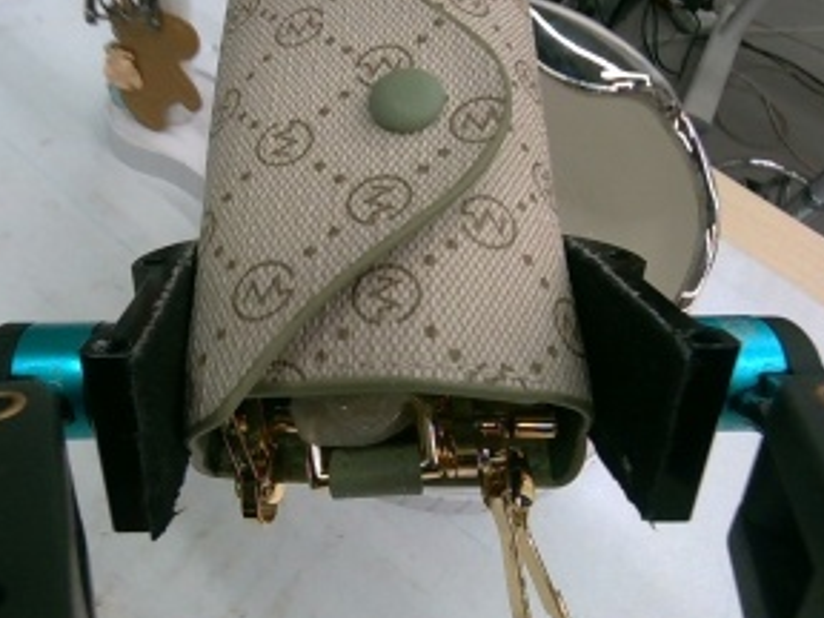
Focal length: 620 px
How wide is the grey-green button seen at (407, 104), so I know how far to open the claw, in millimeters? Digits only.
11

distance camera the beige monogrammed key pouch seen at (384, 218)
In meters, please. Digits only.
0.089

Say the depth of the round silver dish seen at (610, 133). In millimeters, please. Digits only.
172

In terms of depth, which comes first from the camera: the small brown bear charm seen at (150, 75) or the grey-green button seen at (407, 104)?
grey-green button

